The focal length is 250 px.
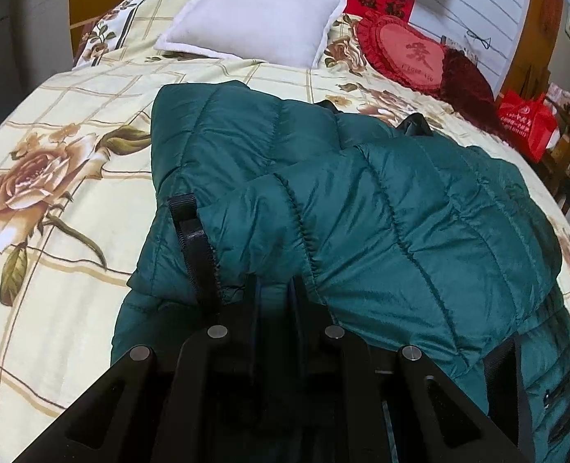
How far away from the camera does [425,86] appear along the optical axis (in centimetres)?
71.1

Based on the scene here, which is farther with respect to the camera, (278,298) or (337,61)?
(337,61)

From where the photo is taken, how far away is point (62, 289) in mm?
113

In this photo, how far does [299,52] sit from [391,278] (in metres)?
0.553

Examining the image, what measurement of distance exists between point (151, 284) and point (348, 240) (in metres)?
0.097

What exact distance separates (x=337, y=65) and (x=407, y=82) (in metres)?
0.311

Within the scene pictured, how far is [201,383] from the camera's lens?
5.3 cm

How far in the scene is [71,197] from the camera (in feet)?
0.512

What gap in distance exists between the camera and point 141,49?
0.427 metres

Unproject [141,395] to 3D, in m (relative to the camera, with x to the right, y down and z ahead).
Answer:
(-0.036, 0.042, 0.047)

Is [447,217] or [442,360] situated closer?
[442,360]

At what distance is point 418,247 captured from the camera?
12.6cm

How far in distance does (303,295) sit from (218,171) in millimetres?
77

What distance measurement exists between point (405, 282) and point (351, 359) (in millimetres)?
69

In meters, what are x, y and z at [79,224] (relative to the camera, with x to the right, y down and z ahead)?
(-0.154, -0.004, 0.144)

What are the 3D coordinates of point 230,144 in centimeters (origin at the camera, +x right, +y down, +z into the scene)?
(-3.1, -5.0, 13.8)

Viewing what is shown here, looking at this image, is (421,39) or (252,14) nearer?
(252,14)

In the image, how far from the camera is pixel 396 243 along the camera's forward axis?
0.411 ft

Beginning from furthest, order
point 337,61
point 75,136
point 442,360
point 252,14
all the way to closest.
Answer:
1. point 337,61
2. point 252,14
3. point 75,136
4. point 442,360

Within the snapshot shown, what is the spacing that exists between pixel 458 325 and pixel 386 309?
4.7 centimetres

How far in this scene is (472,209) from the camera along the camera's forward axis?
0.138 meters

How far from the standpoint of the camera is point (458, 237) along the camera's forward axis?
0.129 m

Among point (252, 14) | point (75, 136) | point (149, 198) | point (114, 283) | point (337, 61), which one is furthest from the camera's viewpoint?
point (337, 61)
